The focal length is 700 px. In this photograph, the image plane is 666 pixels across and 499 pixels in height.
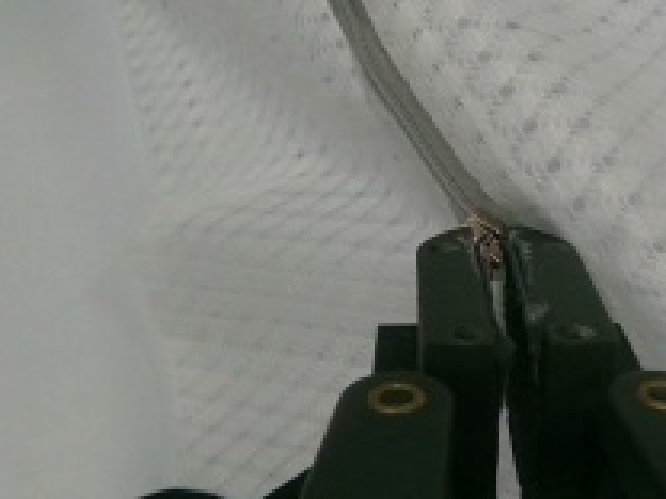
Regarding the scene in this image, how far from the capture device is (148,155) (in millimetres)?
192

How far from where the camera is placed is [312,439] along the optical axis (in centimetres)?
13.4

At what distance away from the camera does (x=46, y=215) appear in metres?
0.196

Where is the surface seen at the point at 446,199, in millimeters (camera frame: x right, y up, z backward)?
(20, 9, -122)

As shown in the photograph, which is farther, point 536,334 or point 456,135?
point 456,135

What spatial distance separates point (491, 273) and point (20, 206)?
0.489 feet

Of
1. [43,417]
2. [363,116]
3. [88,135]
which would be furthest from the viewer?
[88,135]

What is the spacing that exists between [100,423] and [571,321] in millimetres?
119

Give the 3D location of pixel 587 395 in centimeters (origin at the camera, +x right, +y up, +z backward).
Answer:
(2.8, -1.6, -7.2)

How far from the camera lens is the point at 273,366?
152mm

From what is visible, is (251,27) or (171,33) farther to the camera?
(171,33)

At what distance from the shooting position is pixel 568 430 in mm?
73

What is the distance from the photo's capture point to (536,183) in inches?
4.03

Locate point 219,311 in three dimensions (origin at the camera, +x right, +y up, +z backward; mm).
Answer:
(-25, -14, -162)

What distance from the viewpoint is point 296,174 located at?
0.545 feet

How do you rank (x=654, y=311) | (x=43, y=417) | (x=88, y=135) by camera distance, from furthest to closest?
(x=88, y=135)
(x=43, y=417)
(x=654, y=311)

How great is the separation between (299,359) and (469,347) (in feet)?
0.252

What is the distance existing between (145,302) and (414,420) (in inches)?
4.59

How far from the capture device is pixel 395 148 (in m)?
0.134

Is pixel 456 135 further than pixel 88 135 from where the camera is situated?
No

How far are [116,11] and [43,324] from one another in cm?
9.9

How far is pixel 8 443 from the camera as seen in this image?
168 millimetres
